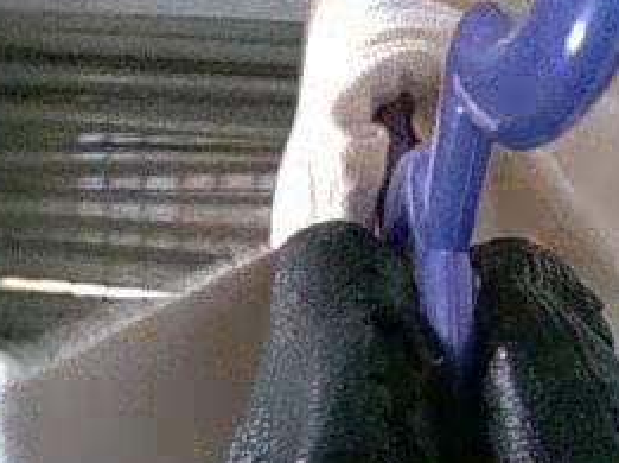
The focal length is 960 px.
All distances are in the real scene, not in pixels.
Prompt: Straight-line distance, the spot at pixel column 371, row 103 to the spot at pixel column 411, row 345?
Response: 4.5 centimeters

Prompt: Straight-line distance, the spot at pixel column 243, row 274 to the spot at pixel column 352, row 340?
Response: 4.3 centimeters

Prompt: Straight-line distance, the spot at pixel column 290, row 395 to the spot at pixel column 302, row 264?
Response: 1.5 centimeters

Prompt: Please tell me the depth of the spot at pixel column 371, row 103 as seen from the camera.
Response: 10.9 centimeters

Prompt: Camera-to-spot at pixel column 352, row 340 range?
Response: 7.0 centimeters

